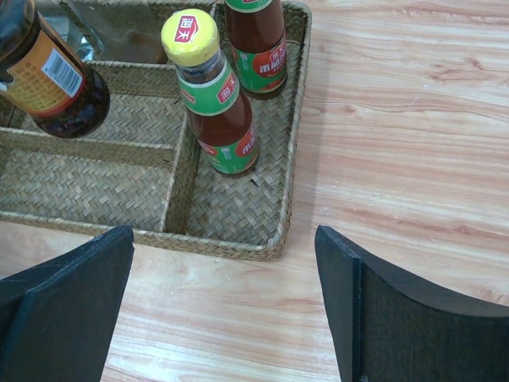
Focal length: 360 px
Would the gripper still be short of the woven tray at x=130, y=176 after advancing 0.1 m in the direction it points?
yes
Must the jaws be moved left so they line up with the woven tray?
yes
